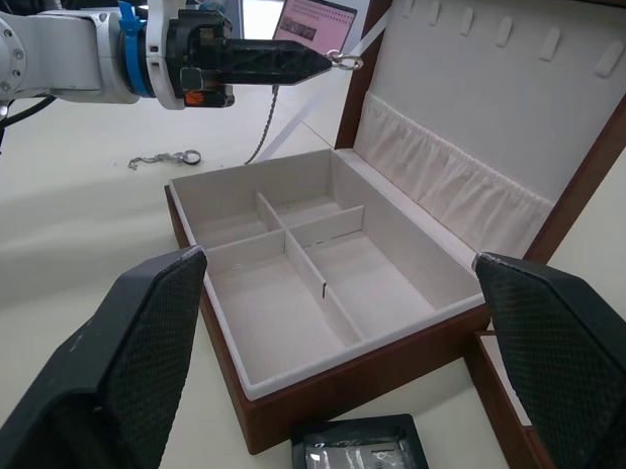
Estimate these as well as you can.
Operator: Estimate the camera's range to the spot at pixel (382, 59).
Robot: It's 35.0 cm away.
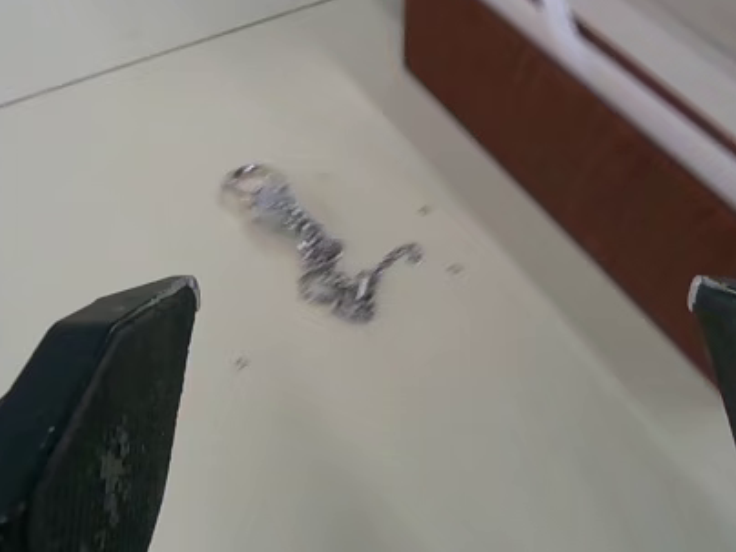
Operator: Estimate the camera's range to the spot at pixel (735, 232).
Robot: It's 15.8 cm away.
